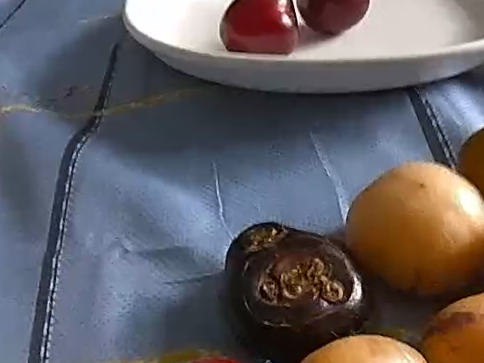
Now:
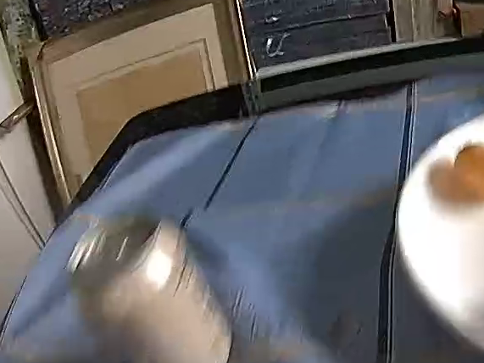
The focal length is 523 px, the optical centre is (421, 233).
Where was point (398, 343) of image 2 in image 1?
[115, 99]
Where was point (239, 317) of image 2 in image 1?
out of view
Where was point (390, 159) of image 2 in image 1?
out of view
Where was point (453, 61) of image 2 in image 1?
out of view
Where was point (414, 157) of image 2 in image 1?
out of view
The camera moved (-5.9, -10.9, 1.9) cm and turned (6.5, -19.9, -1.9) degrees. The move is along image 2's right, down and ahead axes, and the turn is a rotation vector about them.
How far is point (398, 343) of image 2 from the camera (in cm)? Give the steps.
In image 1: (115, 99)
Lens distortion: too large to triangulate
Depth ≈ 27.5 cm
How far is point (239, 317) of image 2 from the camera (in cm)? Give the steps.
In image 1: out of view, so can't triangulate
Depth ≈ 29.3 cm
